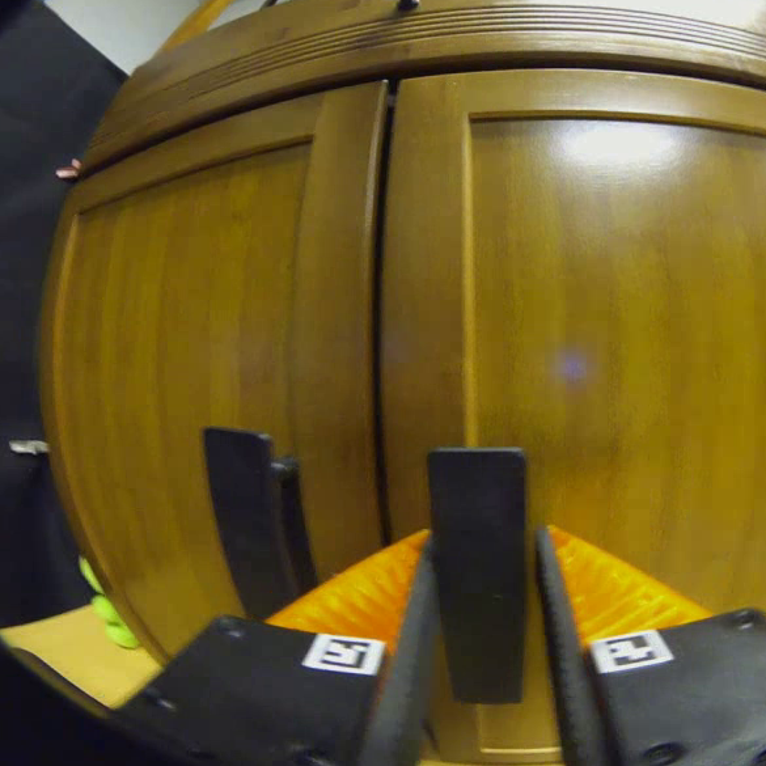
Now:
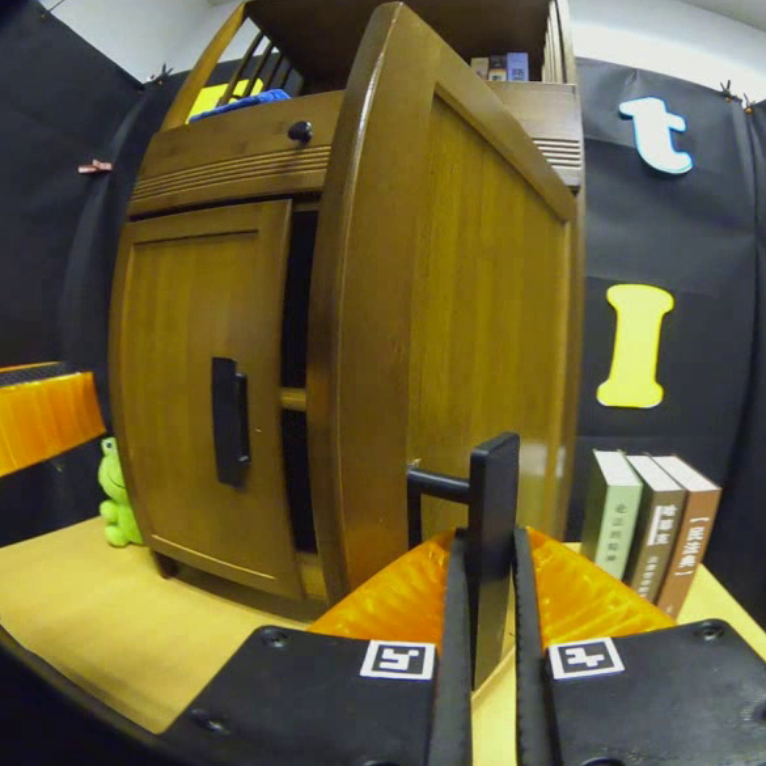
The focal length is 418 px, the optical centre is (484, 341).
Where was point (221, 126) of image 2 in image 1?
[243, 26]
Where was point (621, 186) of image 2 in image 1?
hidden
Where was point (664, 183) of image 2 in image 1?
hidden
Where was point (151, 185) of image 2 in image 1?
[114, 124]
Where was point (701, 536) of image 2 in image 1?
out of view
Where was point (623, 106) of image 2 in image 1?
hidden
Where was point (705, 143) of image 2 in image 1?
out of view
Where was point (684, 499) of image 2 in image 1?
out of view
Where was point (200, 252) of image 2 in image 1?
[187, 199]
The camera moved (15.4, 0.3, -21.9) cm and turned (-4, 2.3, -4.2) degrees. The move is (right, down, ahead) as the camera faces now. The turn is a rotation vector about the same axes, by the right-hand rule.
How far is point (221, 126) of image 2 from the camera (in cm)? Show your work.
Match in image 1: (243, 26)
Lens distortion: too large to triangulate
Depth ~ 37.8 cm
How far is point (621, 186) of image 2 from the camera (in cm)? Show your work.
Match in image 1: hidden, so can't triangulate
Depth ~ 92.6 cm
